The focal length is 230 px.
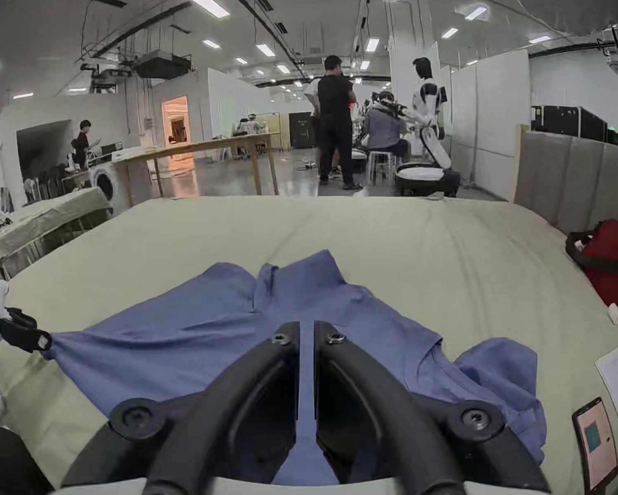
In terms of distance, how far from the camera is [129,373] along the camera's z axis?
0.242 metres

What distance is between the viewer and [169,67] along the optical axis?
4478 millimetres

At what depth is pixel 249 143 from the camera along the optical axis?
5.623 feet

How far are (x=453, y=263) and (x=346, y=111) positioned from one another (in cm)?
260.7

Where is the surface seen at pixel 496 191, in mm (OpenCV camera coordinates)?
(2307, -627, 2211)

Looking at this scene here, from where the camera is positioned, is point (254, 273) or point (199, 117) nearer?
point (254, 273)

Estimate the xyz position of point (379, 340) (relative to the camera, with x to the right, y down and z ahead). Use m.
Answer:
(0.102, 0.137, 0.315)

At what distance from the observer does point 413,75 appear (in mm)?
4143

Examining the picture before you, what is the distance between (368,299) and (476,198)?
273.8cm

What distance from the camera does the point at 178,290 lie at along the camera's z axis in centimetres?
42.9

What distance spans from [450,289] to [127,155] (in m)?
2.914

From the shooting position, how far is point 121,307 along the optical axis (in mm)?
375

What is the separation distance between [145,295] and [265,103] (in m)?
8.116

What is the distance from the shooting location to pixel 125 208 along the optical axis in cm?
210.1

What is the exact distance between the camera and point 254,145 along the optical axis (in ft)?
5.690

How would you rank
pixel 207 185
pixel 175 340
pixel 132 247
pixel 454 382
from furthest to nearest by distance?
pixel 207 185 > pixel 132 247 > pixel 175 340 > pixel 454 382

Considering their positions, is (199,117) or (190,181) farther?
(199,117)

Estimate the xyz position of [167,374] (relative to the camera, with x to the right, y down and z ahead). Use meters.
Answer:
(-0.193, 0.180, 0.256)

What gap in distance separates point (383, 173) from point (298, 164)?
2.238 m

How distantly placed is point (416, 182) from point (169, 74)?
7.406 m

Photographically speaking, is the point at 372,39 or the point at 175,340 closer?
the point at 175,340

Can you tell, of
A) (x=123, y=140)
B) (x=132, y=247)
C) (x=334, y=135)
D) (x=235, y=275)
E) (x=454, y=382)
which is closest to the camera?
(x=454, y=382)

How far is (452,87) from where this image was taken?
8.827ft
